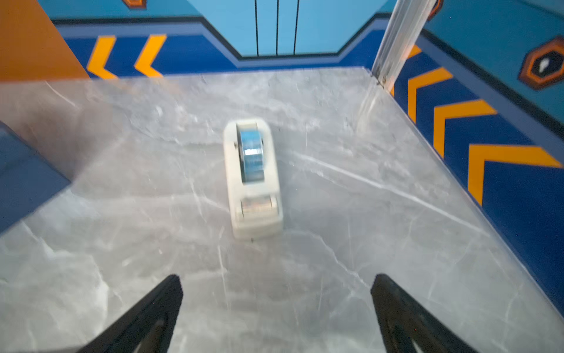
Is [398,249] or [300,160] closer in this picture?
[398,249]

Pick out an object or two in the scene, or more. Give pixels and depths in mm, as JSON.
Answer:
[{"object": "white tape dispenser", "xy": [252, 179], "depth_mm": 198}]

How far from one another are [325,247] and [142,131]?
11.18 inches

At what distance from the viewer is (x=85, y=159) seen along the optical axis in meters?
0.251

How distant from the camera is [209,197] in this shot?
0.225 m

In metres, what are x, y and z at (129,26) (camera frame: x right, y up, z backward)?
(-0.247, 0.231, -0.334)

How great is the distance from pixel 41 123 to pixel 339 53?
52.1 cm

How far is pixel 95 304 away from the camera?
16.5 cm

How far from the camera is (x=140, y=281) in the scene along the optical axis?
0.175m

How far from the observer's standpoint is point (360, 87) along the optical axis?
1.194 feet

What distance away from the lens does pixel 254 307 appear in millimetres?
167

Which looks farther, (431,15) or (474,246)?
(431,15)

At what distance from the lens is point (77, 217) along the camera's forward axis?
208 millimetres

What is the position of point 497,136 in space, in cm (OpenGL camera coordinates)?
(27.7, 4.1, -24.6)

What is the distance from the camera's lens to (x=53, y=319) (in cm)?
15.8

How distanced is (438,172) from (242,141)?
252 mm

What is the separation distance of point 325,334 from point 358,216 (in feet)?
0.358

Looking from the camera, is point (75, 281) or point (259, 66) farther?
point (259, 66)
